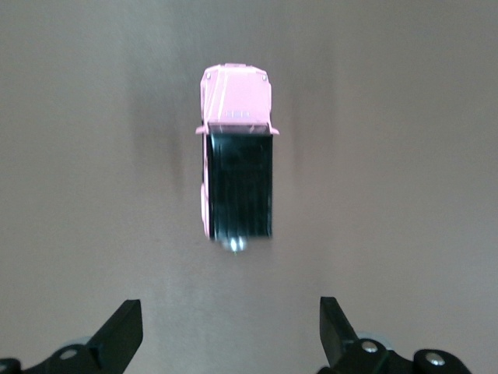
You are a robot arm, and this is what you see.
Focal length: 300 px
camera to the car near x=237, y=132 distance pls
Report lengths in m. Roughly 0.172m from the viewpoint.
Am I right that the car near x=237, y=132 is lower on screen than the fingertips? No.
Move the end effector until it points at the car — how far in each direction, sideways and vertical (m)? 0.002m right and 0.094m up to line up with the car.
